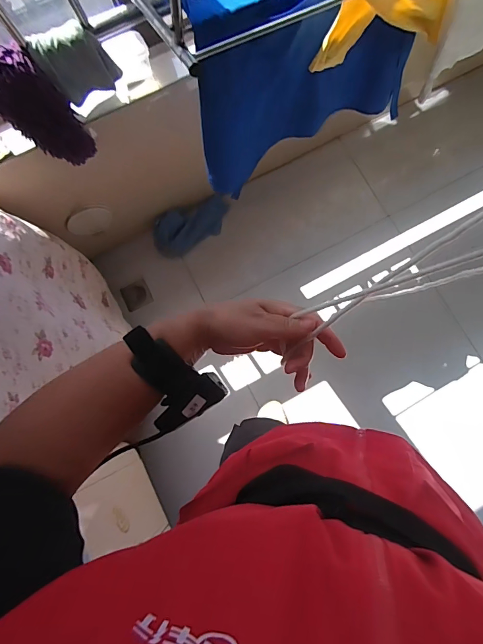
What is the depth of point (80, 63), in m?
0.765
